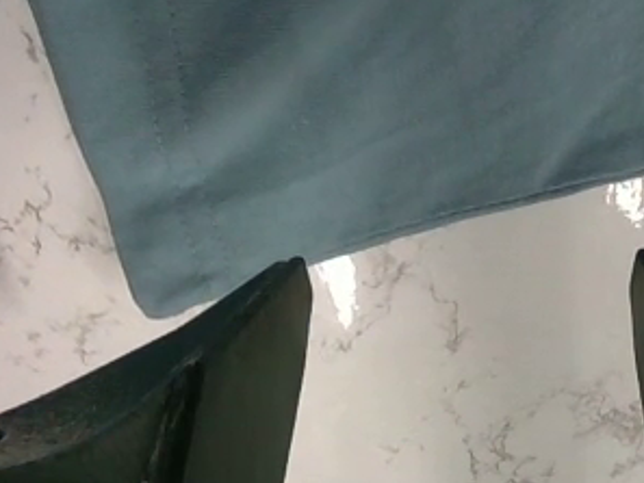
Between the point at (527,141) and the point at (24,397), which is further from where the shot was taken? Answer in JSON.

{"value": "point at (24,397)"}

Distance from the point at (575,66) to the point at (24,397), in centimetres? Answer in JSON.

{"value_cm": 16.8}

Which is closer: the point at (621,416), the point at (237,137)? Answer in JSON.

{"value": "point at (237,137)"}

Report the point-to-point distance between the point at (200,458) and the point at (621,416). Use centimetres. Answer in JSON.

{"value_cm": 21.6}

